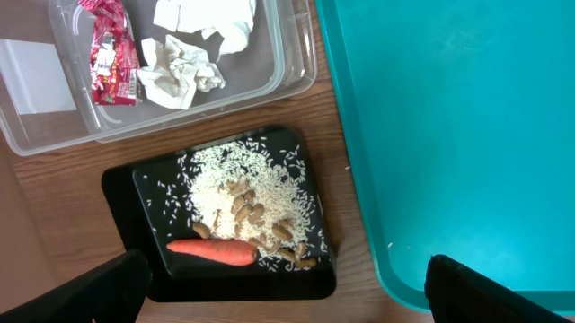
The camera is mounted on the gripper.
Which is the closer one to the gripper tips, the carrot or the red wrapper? the carrot
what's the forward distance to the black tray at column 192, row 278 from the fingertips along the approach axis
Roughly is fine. 22 cm.
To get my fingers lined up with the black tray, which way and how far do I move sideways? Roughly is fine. 13 cm left, more or less.
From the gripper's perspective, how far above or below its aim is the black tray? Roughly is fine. Estimate: 25 cm down.
